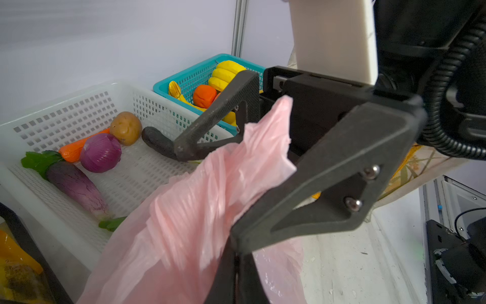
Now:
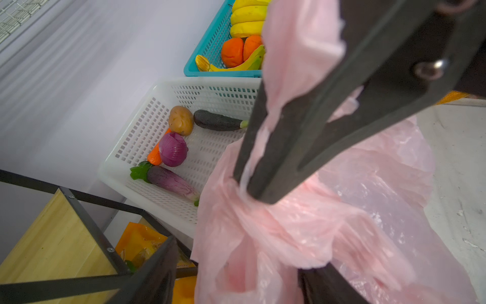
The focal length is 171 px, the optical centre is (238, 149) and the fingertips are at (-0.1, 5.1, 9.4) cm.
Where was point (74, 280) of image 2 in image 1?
out of view
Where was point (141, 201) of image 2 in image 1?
[25, 197]
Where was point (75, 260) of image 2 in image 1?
out of view
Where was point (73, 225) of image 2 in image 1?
out of view
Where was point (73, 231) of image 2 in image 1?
out of view
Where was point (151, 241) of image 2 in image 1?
[6, 259]
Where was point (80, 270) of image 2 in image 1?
out of view
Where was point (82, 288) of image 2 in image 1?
out of view
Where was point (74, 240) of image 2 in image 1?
out of view
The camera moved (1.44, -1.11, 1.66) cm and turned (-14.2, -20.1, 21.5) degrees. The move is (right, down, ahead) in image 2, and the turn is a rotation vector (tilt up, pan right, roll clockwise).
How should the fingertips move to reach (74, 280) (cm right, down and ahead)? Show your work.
Same point in image 1: out of view, so can't triangulate
Depth ≈ 12.7 cm
Right of the camera ≈ -12.2 cm
Down from the camera ≈ 9.1 cm
Offset = (right, down, depth) − fingertips = (-12.2, 9.1, 12.7) − (-0.1, 5.1, 9.4) = (-12.1, 4.0, 3.3) cm
Between the fingers? no
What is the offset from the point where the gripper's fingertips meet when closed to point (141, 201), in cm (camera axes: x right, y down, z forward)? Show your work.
Same point in image 1: (25, 197)
Lens distortion: small, but non-square pixels can throw off triangulation
Depth ≈ 28.2 cm
Right of the camera ≈ -16.1 cm
Down from the camera ≈ 8.0 cm
Offset = (right, down, depth) − fingertips = (-16.1, 8.0, 28.2) − (-0.1, 5.1, 9.4) = (-16.0, 2.9, 18.8) cm
Between the fingers? no
